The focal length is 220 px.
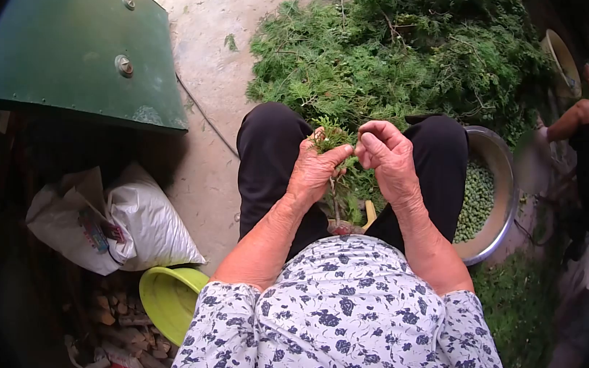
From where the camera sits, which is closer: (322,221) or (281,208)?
(281,208)

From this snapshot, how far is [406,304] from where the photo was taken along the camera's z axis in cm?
20.6

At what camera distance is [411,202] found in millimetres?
275

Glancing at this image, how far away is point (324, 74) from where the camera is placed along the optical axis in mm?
591

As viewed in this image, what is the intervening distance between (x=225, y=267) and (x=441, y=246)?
12.79 inches

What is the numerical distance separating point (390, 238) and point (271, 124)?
0.929 feet

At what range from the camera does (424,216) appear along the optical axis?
0.274m

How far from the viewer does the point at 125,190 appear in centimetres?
59.9

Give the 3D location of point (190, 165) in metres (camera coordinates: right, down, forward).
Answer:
(-0.433, -0.071, 0.850)

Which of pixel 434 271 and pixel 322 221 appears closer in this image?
pixel 434 271

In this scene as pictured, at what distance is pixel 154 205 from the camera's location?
2.279ft

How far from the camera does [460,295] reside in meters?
0.224

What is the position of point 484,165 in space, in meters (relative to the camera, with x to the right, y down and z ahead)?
(0.729, -0.062, 0.621)

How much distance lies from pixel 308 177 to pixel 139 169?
82.1 centimetres

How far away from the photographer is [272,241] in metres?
0.312

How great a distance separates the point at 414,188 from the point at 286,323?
0.234m

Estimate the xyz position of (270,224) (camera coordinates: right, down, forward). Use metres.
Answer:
(-0.034, 0.059, 0.315)

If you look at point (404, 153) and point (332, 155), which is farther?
point (332, 155)

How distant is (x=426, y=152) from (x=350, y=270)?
214 mm

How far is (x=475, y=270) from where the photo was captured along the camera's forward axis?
0.663 metres

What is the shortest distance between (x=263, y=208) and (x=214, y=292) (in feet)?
0.482
